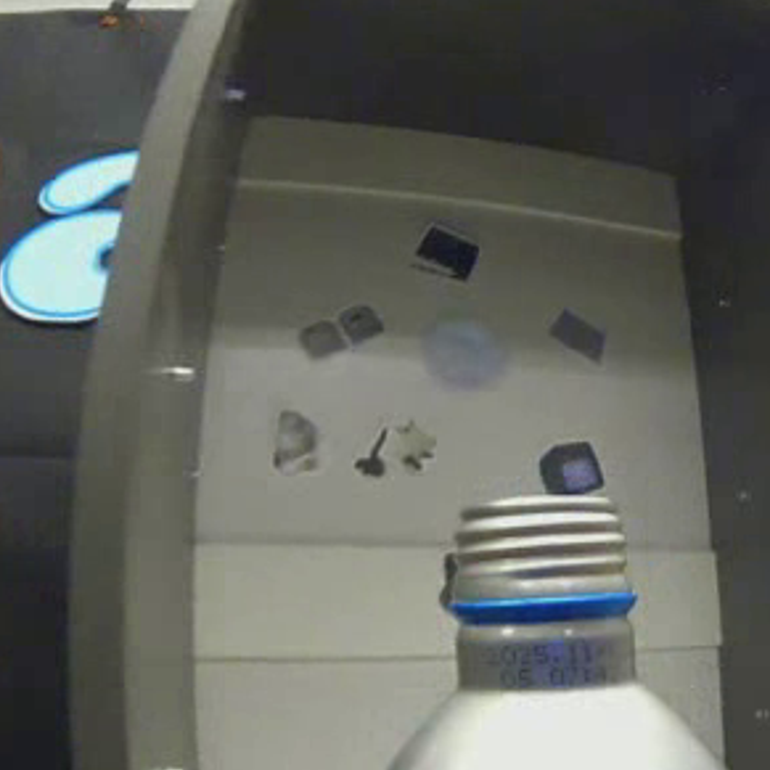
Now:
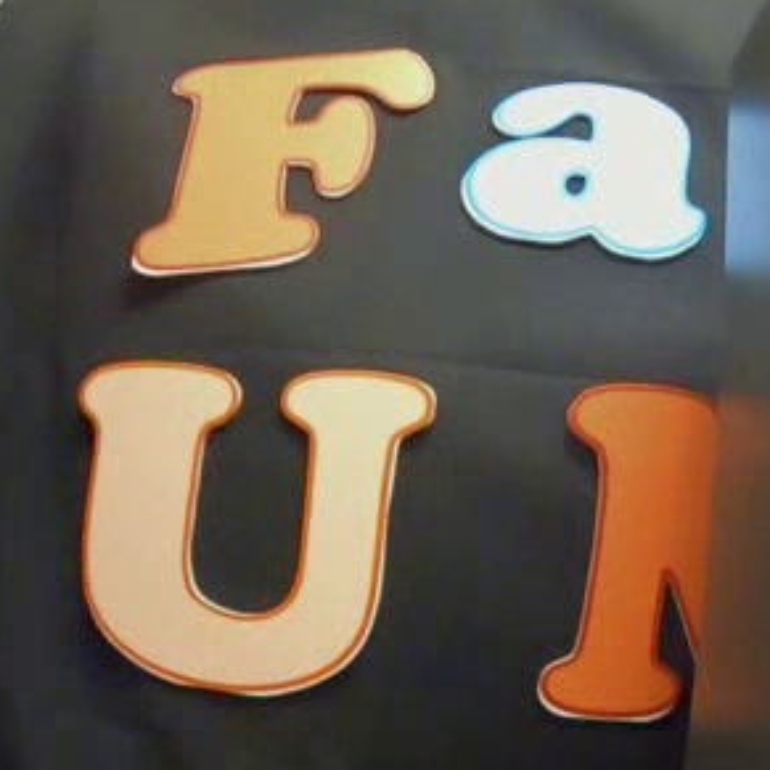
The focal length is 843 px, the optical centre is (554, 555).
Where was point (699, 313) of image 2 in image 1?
hidden
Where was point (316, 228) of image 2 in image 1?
out of view
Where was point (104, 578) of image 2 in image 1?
out of view
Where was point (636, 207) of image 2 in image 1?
hidden
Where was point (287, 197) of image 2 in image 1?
out of view
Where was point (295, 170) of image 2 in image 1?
out of view
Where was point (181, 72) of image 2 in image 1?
out of view
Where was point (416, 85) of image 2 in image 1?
out of view
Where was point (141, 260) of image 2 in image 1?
out of view
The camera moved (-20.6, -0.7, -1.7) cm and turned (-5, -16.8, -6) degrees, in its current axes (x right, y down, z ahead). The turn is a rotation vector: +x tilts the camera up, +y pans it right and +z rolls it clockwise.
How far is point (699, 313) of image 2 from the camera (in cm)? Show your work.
Match in image 1: hidden, so can't triangulate
Estimated depth ≈ 77.0 cm
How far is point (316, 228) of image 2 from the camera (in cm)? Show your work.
Match in image 1: out of view, so can't triangulate
Estimated depth ≈ 73.2 cm
